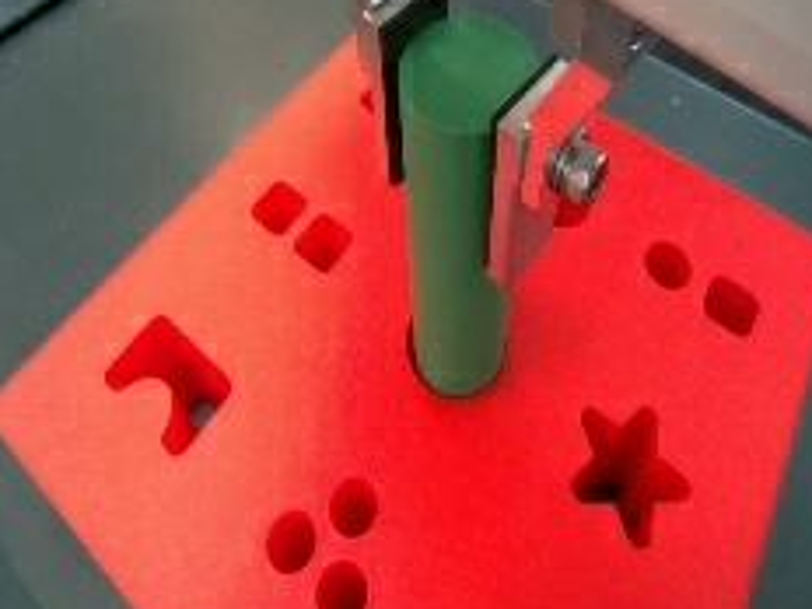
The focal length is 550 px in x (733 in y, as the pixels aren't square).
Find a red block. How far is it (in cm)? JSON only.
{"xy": [334, 551], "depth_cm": 16.4}
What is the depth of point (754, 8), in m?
0.065
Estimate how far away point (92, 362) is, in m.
0.193
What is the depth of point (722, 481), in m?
0.174
